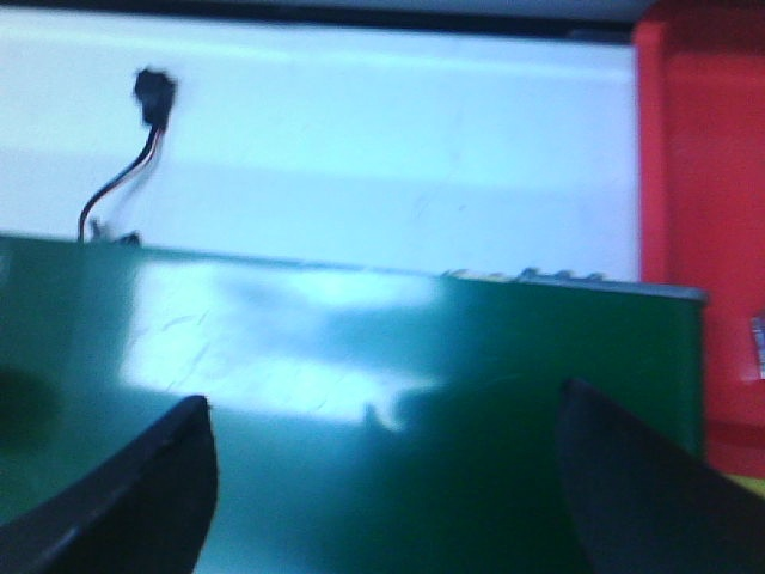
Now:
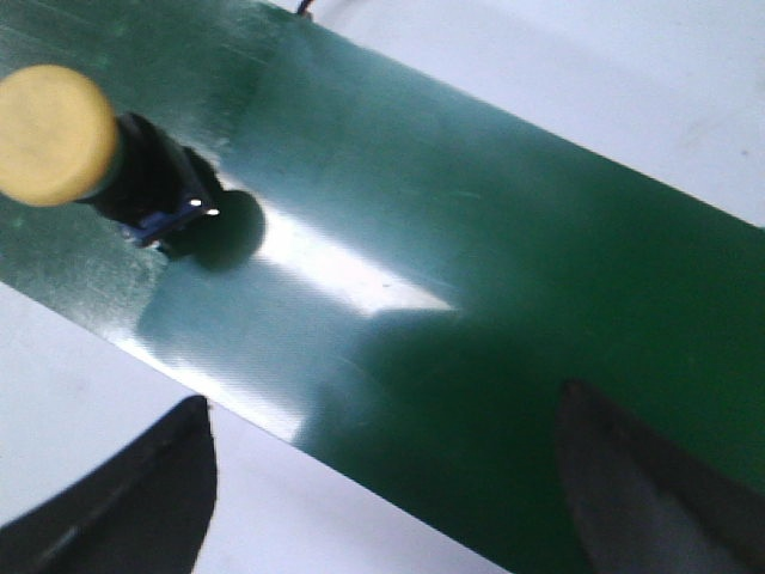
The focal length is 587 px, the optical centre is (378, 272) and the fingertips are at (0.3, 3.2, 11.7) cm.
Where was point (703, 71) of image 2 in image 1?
[410, 156]
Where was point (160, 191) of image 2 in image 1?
out of view
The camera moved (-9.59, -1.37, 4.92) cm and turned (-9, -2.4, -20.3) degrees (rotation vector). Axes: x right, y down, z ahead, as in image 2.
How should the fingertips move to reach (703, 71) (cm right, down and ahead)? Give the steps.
Same point in image 1: (410, 156)
Lens distortion: small
With the camera's turn undone = (410, 156) rotated by (9, 2.4, 20.3) degrees = (493, 82)
Disparity in x = 493 - 703 = -210 px
Pixels from centre = 493 - 378 = 115 px
Depth = (focal length * move right - pixels from centre * move ahead) / disparity = (587 * (-9.59) - 115 * 4.92) / (-210) = (-5629.33 - 565.8) / (-210) = -6195.13 / (-210) = 29.5 cm
Right of the camera ~ 16.1 cm
Down from the camera ~ -10.0 cm
From the fingertips = (right, down, depth) - fingertips = (16.1, -10.0, 29.5) - (0.3, 3.2, 11.7) = (15.8, -13.2, 17.8) cm
Between the fingers? no
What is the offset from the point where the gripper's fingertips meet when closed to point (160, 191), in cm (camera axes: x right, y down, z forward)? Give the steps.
Same point in image 1: out of view, so can't triangulate
Depth by eye ~ 18.1 cm
Right of the camera = (x - centre x) * depth / focal length = (160 - 378) * 18.1 / 587 = -6.7 cm
Down from the camera = (y - centre y) * depth / focal length = (191 - 272) * 18.1 / 587 = -2.5 cm
From the fingertips = (right, down, depth) - fingertips = (-6.7, -2.5, 18.1) - (0.3, 3.2, 11.7) = (-7.0, -5.7, 6.4) cm
Between the fingers? no
